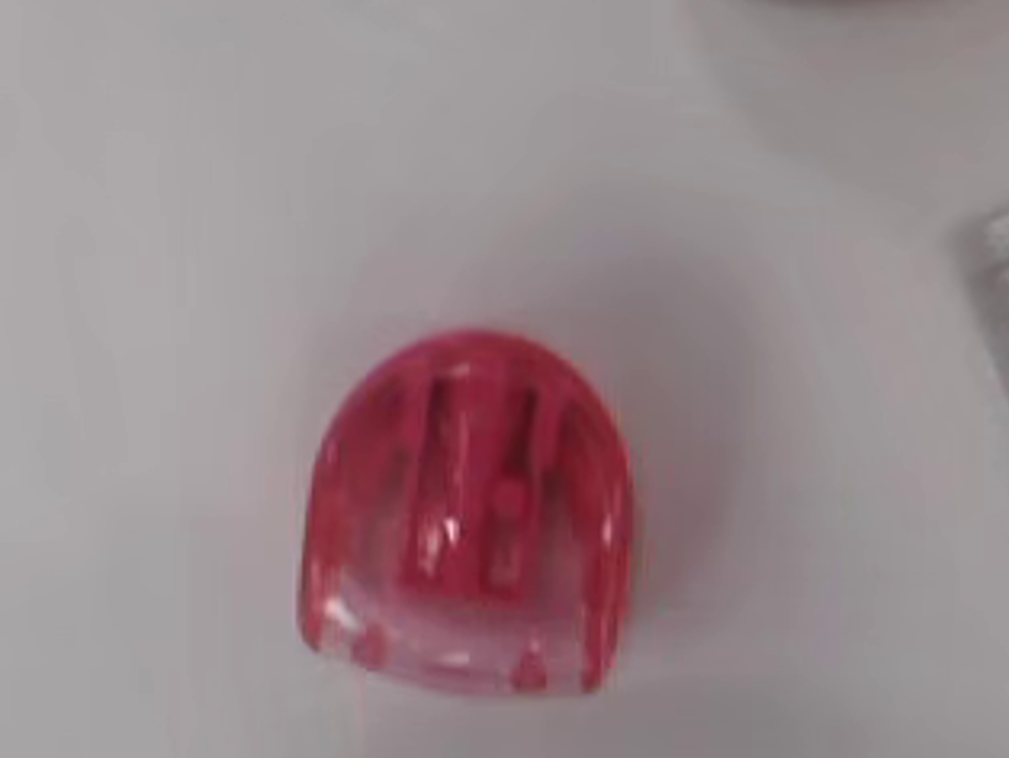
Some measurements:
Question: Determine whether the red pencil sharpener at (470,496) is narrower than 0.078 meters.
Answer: Yes

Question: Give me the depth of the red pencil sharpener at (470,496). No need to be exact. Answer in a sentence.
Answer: In camera coordinates, the red pencil sharpener at (470,496) has a depth of 17 centimeters.

